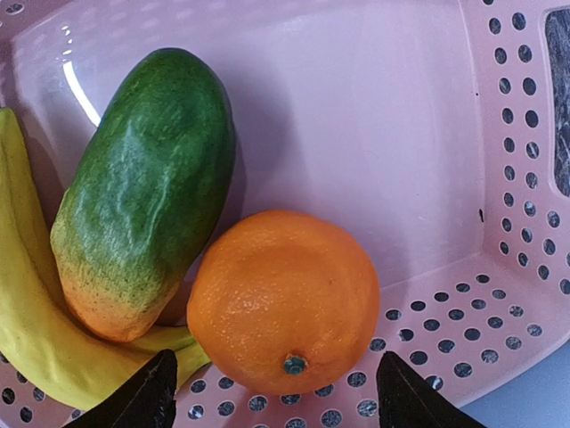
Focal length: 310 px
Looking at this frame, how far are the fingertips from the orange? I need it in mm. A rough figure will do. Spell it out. twenty-seven millimetres
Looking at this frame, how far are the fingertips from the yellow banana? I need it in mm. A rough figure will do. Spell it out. ninety-one millimetres
